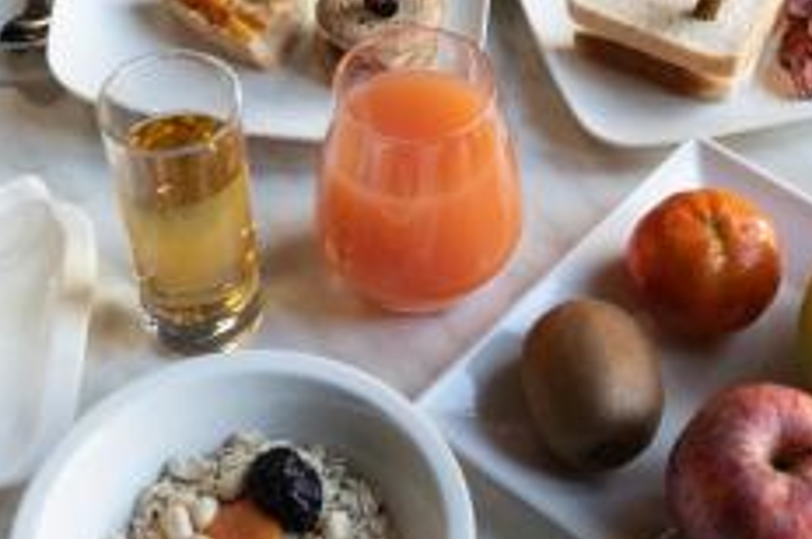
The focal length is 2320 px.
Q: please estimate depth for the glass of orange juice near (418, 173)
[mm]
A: About 884mm.
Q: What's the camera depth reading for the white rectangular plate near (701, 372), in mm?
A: About 905mm.
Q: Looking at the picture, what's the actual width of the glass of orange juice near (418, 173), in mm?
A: About 75mm.
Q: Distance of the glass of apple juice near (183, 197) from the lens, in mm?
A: About 878mm.
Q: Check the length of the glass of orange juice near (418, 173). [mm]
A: About 109mm.
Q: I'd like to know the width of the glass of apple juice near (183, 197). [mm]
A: About 49mm.
